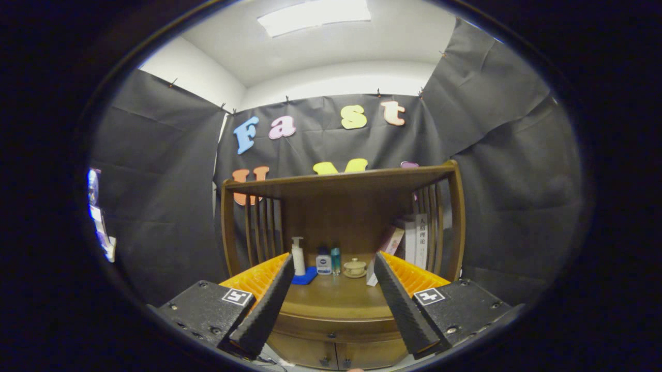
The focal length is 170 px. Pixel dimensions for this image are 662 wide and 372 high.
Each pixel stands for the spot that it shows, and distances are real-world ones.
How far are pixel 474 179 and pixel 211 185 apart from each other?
1.803 m

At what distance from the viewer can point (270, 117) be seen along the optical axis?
4.206 feet

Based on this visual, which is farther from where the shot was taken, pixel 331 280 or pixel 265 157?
pixel 265 157

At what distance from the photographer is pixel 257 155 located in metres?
1.147

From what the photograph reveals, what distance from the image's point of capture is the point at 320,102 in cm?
129.0

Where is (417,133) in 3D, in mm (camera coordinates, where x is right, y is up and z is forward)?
(619, 473, 1089)

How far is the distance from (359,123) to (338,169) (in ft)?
1.535

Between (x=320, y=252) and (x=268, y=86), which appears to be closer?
(x=320, y=252)

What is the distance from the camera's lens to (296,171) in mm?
1083

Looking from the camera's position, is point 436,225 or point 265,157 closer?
point 436,225

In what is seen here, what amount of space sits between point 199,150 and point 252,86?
7.115 ft

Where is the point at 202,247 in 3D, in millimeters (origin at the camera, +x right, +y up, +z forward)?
(-960, -495, 821)

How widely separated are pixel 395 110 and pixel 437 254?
4.186ft

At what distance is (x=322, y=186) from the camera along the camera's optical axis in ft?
1.341

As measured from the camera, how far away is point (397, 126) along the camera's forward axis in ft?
3.695

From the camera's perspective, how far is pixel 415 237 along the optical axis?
43.6cm

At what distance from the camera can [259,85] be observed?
209.8cm

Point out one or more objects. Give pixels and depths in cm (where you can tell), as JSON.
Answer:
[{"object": "white pump bottle", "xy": [298, 257], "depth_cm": 56.6}, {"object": "rounded worktop", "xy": [336, 297], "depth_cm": 39.4}, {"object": "wooden shelf", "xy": [341, 180], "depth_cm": 34.5}, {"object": "small pale lidded bowl", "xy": [355, 267], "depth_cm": 52.5}, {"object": "brown wooden cabinet", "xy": [336, 330]}, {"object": "small white-and-blue bottle", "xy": [324, 261], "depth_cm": 57.8}]
